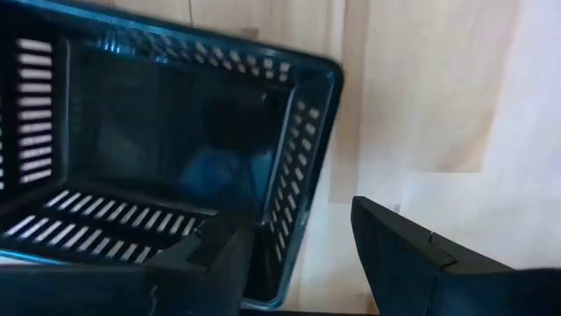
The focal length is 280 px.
A string stretched from the spot at <379, 71> to the black basket seen at <132, 149> would measure 14.9 centimetres.
From the camera's viewpoint, the closer of the spot at <540, 182> and the spot at <145, 250> is the spot at <145, 250>.
From the look of it, the black basket seen at <132, 149> is 16.7 centimetres from the camera.
